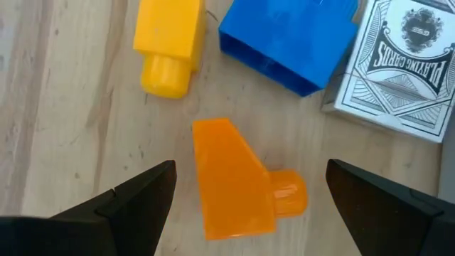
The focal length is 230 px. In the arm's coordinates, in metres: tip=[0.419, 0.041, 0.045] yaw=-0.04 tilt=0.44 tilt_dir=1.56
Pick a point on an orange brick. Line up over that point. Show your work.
Orange brick: at (231, 177)
Where the gripper would land: (250, 168)
Offset right in the picture ≈ -0.010 m
Offset up in the picture ≈ -0.003 m
Picture right, in the arm's axes = (cos(yaw), sin(yaw)) = (cos(-0.04), sin(-0.04)) = (0.999, -0.040)
Picture up, in the arm's axes = (-sin(yaw), cos(yaw)) = (0.040, 0.999)
Move = offset right × picture right + offset up × picture up = -0.010 × (0.999, -0.040) + (-0.003) × (0.040, 0.999) = (-0.010, -0.003) m
Target = tip + move = (0.419, 0.041) + (-0.010, -0.003) = (0.409, 0.038) m
Length of the move = √((-0.010)² + (-0.003)²) = 0.010 m
Lined up already (within 0.02 m)? 0.010 < 0.02, so yes
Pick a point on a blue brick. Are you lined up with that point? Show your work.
Blue brick: at (288, 35)
Where the gripper would land: (250, 168)
Offset right in the picture ≈ 0.020 m
Offset up in the picture ≈ 0.068 m
Picture right, in the arm's axes = (cos(yaw), sin(yaw)) = (cos(-0.04), sin(-0.04)) = (0.999, -0.040)
Picture up, in the arm's axes = (-sin(yaw), cos(yaw)) = (0.040, 0.999)
Move = offset right × picture right + offset up × picture up = 0.020 × (0.999, -0.040) + 0.068 × (0.040, 0.999) = (0.023, 0.067) m
Target = tip + move = (0.419, 0.041) + (0.023, 0.067) = (0.442, 0.108) m
Length of the move = √(0.023² + 0.067²) = 0.071 m
Lined up (within 0.02 m)? 0.071 ≥ 0.02, so no
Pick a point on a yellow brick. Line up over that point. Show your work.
Yellow brick: at (170, 43)
Where the gripper would land: (250, 168)
Offset right in the picture ≈ -0.041 m
Offset up in the picture ≈ 0.063 m
Picture right, in the arm's axes = (cos(yaw), sin(yaw)) = (cos(-0.04), sin(-0.04)) = (0.999, -0.040)
Picture up, in the arm's axes = (-sin(yaw), cos(yaw)) = (0.040, 0.999)
Move = offset right × picture right + offset up × picture up = -0.041 × (0.999, -0.040) + 0.063 × (0.040, 0.999) = (-0.038, 0.065) m
Target = tip + move = (0.419, 0.041) + (-0.038, 0.065) = (0.381, 0.106) m
Length of the move = √((-0.038)² + 0.065²) = 0.075 m
Lined up already (within 0.02 m)? 0.075 ≥ 0.02, so no
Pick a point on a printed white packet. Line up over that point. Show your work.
Printed white packet: at (402, 60)
Where the gripper would land: (250, 168)
Offset right in the picture ≈ 0.089 m
Offset up in the picture ≈ 0.060 m
Picture right, in the arm's axes = (cos(yaw), sin(yaw)) = (cos(-0.04), sin(-0.04)) = (0.999, -0.040)
Picture up, in the arm's axes = (-sin(yaw), cos(yaw)) = (0.040, 0.999)
Move = offset right × picture right + offset up × picture up = 0.089 × (0.999, -0.040) + 0.060 × (0.040, 0.999) = (0.091, 0.056) m
Target = tip + move = (0.419, 0.041) + (0.091, 0.056) = (0.510, 0.097) m
Length of the move = √(0.091² + 0.056²) = 0.107 m
Lined up already (within 0.02 m)? 0.107 ≥ 0.02, so no
